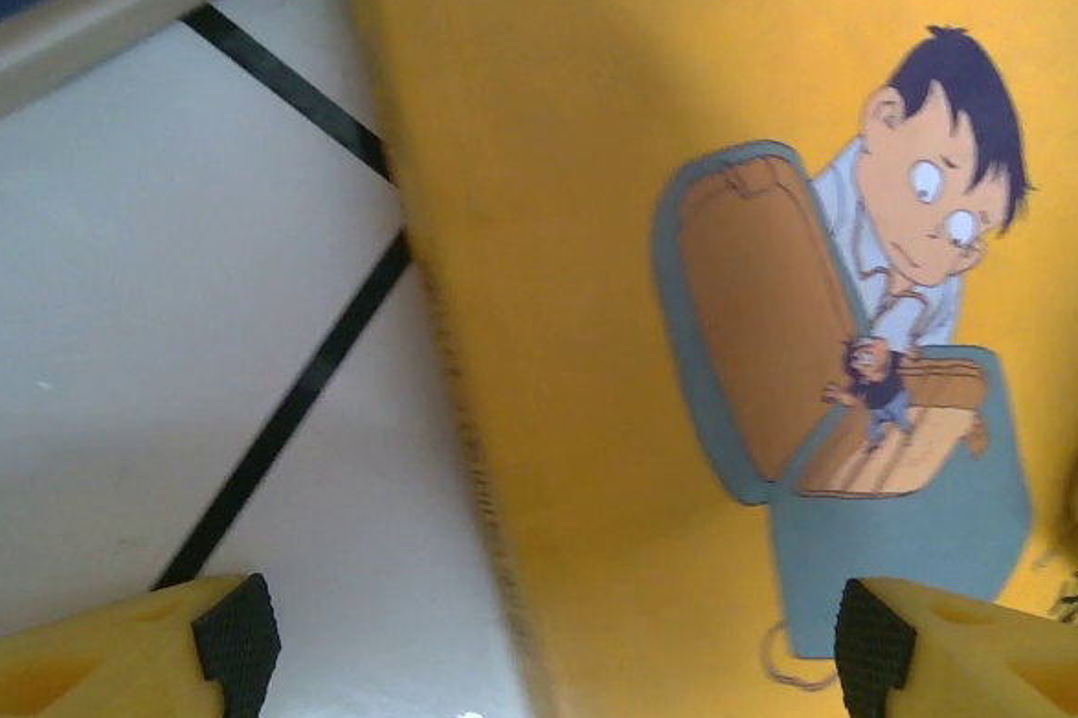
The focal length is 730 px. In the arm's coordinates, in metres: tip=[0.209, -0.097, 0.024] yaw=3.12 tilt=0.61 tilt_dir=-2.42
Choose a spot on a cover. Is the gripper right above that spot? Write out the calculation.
Cover: at (621, 179)
Where the gripper would land: (539, 599)
Gap right in the picture ≈ 0.012 m
Gap up in the picture ≈ 0.056 m
Picture right, in the arm's axes = (cos(yaw), sin(yaw)) = (cos(3.12), sin(3.12)) = (-1.000, 0.022)
Picture up, in the arm's axes = (-sin(yaw), cos(yaw)) = (-0.022, -1.000)
Move = gap right · picture right + gap up · picture up = 0.012 · (-1.000, 0.022) + 0.056 · (-0.022, -1.000) = (-0.013, -0.056) m
Goal = tip + move = (0.209, -0.097) + (-0.013, -0.056) = (0.196, -0.153) m
Distance to move = √((-0.013)² + (-0.056)²) = 0.057 m
Lined up (within 0.02 m)? 0.057 ≥ 0.02, so no
